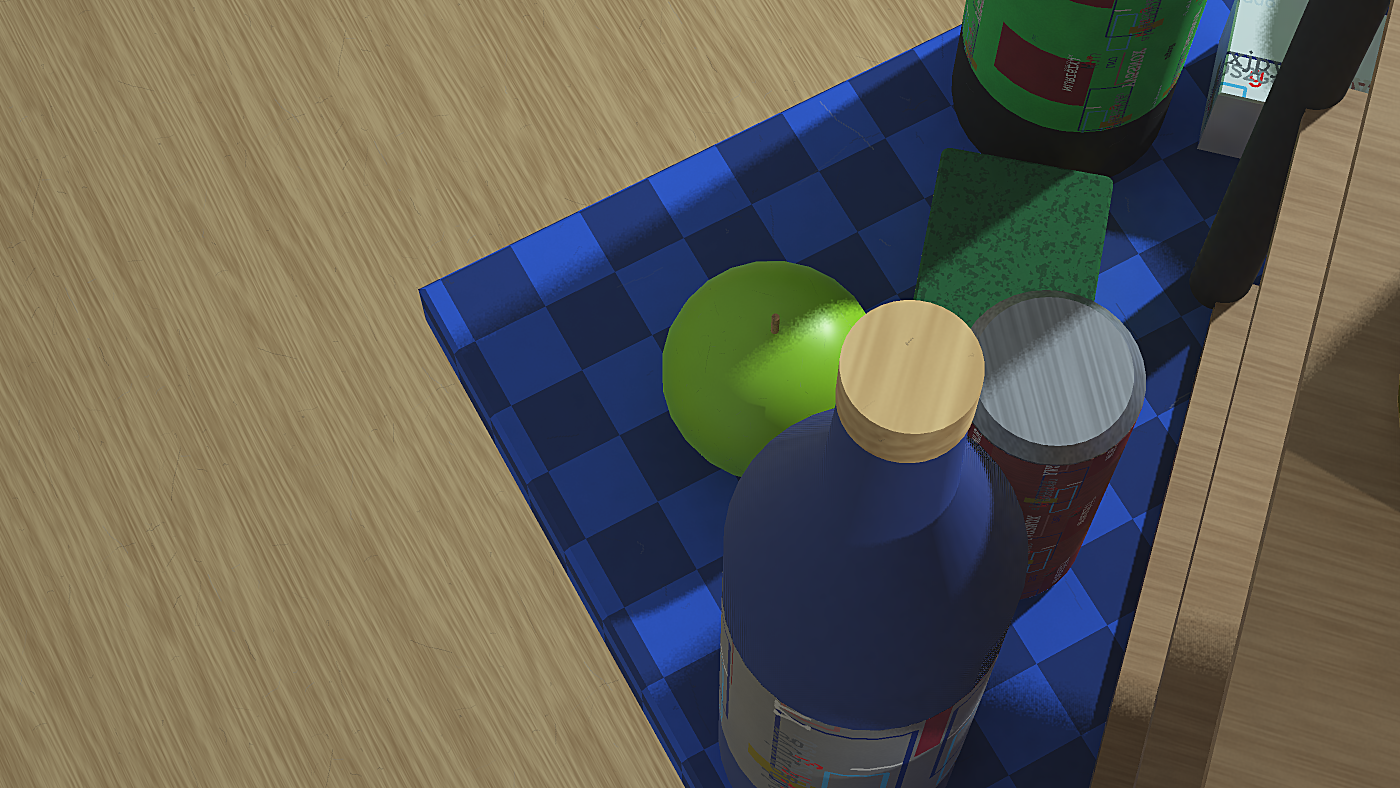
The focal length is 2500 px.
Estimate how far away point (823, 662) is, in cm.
60.3
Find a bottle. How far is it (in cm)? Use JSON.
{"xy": [869, 571], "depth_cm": 57.6}
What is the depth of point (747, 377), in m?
0.772
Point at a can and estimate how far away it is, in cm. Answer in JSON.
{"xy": [1056, 415], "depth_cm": 69.0}
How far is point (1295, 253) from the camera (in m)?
0.701
